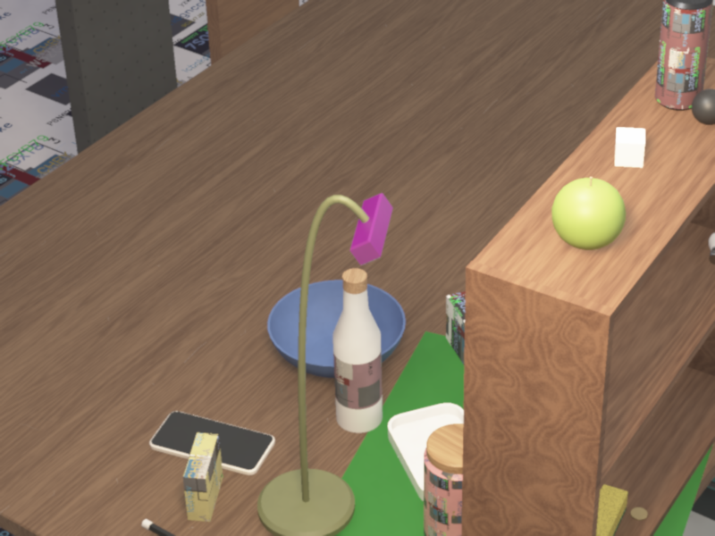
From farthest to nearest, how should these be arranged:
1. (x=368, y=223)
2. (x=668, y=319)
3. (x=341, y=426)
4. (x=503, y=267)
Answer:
(x=341, y=426) > (x=668, y=319) > (x=368, y=223) > (x=503, y=267)

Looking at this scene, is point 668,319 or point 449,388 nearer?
point 668,319

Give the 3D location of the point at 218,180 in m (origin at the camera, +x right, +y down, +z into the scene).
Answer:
(-0.218, -0.137, 2.654)

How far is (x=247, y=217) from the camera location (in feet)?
8.439

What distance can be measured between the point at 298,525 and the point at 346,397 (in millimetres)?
198

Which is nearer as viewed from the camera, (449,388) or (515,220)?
(515,220)

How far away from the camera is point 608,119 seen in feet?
6.197

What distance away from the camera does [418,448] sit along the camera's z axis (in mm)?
2148

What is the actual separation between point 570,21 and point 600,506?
1267 millimetres

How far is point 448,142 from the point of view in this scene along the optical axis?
2726mm

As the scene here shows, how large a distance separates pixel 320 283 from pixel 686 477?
0.577 m

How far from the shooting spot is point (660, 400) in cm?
186.3

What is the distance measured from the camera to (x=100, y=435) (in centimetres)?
218.8

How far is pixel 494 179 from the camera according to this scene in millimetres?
2639

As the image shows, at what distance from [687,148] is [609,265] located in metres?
0.235

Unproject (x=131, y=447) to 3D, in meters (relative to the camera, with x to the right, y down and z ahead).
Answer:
(-0.289, 0.230, 2.169)

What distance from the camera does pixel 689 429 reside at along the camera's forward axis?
215.0 cm
